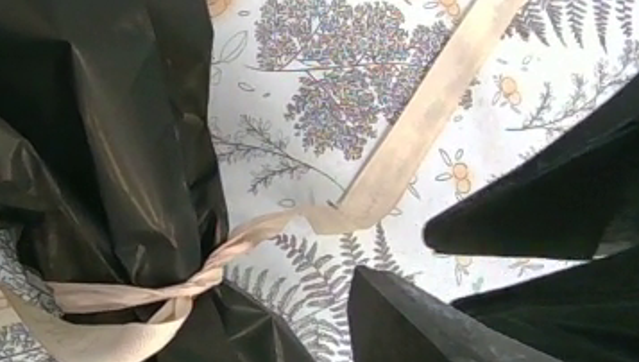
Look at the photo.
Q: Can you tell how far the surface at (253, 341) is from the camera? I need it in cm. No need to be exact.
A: It's roughly 30 cm from the lens.
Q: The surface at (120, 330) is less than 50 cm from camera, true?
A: Yes.
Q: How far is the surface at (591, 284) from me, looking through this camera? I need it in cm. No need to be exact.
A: Around 20 cm.
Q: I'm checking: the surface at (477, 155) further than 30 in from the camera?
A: No.
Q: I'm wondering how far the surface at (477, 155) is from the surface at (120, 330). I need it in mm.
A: Roughly 240 mm.
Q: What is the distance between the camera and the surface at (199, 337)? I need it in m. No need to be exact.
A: It's about 0.27 m away.
